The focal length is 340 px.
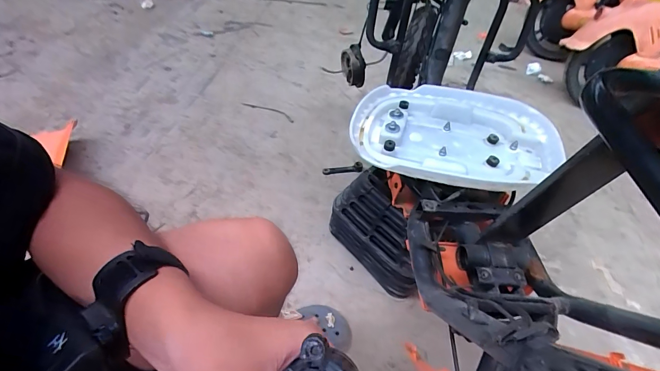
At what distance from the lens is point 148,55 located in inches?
46.91

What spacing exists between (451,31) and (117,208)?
692mm

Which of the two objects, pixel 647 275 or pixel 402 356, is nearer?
pixel 402 356

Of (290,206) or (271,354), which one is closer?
(271,354)

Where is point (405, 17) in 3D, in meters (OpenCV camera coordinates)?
(0.166, -0.371, 0.742)

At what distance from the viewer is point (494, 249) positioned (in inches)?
19.68

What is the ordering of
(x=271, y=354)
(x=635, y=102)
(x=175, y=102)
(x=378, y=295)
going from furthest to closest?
1. (x=175, y=102)
2. (x=378, y=295)
3. (x=635, y=102)
4. (x=271, y=354)

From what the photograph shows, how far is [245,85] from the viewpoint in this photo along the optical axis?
1.165 meters

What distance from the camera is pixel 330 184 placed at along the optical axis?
0.959 m

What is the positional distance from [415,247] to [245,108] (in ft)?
2.520

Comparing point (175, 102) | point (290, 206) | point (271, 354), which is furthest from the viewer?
point (175, 102)

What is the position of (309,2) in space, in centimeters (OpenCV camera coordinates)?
(-8.6, -76.4, 140.1)

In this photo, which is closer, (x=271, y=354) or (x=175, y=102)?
(x=271, y=354)

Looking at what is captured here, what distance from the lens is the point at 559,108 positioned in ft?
5.194

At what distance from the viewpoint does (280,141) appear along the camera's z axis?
103.8cm

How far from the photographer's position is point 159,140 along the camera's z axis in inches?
37.63

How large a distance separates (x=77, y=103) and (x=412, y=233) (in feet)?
3.402

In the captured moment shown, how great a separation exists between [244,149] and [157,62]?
1.720 feet

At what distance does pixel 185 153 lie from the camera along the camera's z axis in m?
0.941

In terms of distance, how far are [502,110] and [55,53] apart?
140.7 cm

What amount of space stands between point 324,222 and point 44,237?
0.649 meters

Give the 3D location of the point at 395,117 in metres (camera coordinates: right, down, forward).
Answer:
(0.127, -0.132, 0.652)

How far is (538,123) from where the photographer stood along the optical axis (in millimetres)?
639
